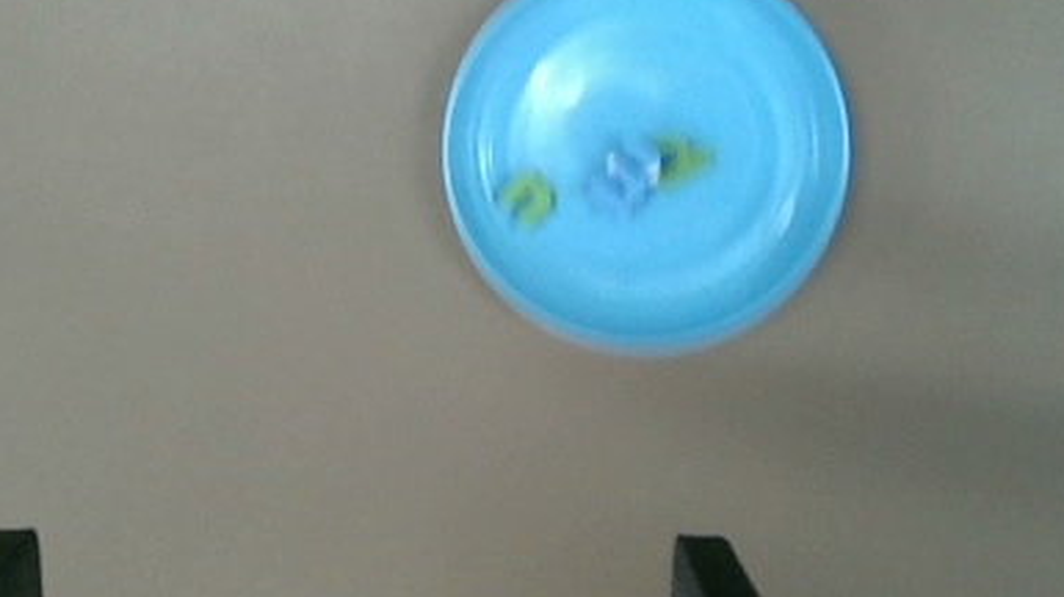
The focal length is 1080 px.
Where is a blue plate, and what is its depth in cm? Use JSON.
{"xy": [645, 117], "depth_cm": 55.3}
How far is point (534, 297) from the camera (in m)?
0.560
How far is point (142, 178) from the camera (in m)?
0.606
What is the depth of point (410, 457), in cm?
59.6
